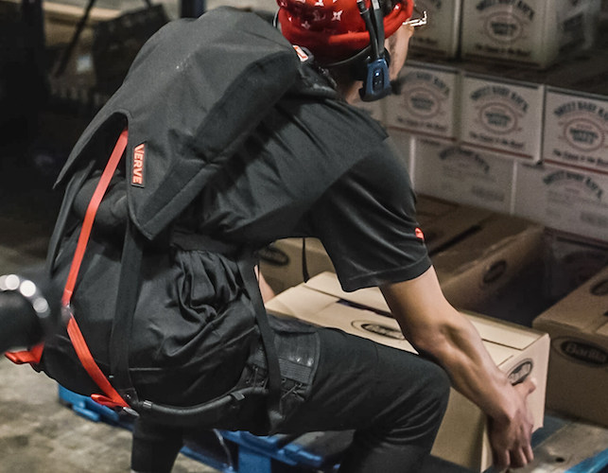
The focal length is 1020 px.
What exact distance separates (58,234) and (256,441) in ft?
3.03

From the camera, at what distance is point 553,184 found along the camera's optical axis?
3.28m

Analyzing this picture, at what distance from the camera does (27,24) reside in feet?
15.1

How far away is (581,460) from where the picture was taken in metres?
2.64

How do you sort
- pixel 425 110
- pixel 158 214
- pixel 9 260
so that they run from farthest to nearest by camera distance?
pixel 9 260 → pixel 425 110 → pixel 158 214

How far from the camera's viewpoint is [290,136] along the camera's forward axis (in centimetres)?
185

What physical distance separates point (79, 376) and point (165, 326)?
25 centimetres

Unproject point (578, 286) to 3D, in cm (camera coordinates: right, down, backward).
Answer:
(88, 16, -329)

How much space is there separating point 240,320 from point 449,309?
1.40 feet

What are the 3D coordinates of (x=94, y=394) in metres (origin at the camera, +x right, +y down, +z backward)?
(-0.41, 0.31, -1.99)

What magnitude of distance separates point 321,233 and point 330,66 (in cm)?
35

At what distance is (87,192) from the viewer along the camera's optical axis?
6.36ft

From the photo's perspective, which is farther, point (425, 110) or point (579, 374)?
point (425, 110)

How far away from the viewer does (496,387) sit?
2123 millimetres

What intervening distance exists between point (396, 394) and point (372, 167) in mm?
511

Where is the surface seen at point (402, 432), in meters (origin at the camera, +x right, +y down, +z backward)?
(0.21, 0.41, -2.13)

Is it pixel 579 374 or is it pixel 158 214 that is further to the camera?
pixel 579 374

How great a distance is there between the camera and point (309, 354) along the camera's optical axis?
202 cm

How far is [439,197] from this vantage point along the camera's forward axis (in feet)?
11.8

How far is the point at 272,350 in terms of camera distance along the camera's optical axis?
1947mm

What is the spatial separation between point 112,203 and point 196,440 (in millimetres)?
1221

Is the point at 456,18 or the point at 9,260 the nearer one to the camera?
the point at 456,18

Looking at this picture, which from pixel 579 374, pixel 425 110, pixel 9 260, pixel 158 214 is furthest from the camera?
pixel 9 260
